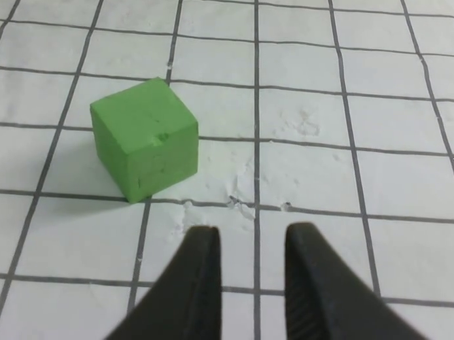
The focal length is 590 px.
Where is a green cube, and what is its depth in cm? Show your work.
Position in the image: (144, 119)
Opposite edges: (123, 90), (170, 185)
Size in pixels = sqrt((170 - 123)^2 + (185 - 90)^2) = 106 px
Actual size ≈ 4.7 cm
Depth = focal length * actual size / size in pixels = 590 * 4.7 / 106 = 26.2 cm
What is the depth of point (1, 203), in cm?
25.6
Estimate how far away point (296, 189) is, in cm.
27.1
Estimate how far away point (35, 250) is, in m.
0.241
